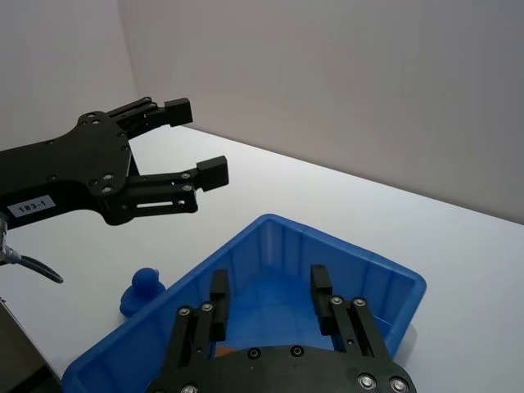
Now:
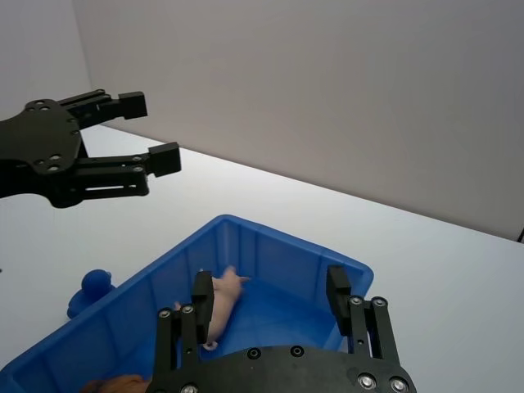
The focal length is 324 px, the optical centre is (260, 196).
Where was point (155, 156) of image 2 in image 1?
[203, 172]
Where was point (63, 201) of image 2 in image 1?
[116, 219]
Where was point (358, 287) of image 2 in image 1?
[409, 297]
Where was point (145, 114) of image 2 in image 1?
[190, 120]
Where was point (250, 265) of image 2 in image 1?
[294, 265]
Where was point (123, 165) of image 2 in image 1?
[172, 184]
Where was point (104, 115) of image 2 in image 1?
[151, 123]
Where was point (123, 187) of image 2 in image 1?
[172, 203]
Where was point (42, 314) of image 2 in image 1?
[99, 308]
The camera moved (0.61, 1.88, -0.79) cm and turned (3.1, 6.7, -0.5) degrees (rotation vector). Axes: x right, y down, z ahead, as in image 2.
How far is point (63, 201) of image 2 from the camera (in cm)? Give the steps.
In image 1: (116, 219)
Lens distortion: small
With the camera's turn undone = (116, 219) rotated by (-3.1, -6.7, 0.5) degrees = (67, 237)
Parallax in y = 237 - 201 = 36 px
Pixels from centre = 237 - 196 = 41 px
Depth = (focal length * move down - pixels from centre * move ahead) / parallax = (324 * 1.88 - 41 * (-0.79)) / 36 = (609.12 - (-32.39)) / 36 = 641.51 / 36 = 17.8 cm
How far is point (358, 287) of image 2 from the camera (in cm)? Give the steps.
In image 1: (409, 297)
Lens distortion: small
With the camera's turn undone = (409, 297) rotated by (-3.1, -6.7, 0.5) degrees = (367, 313)
Parallax in y = 313 - 287 = 26 px
Pixels from centre = 313 - 196 = 117 px
Depth = (focal length * move down - pixels from centre * move ahead) / parallax = (324 * 1.88 - 117 * (-0.79)) / 26 = (609.12 - (-92.43)) / 26 = 701.55 / 26 = 27.0 cm
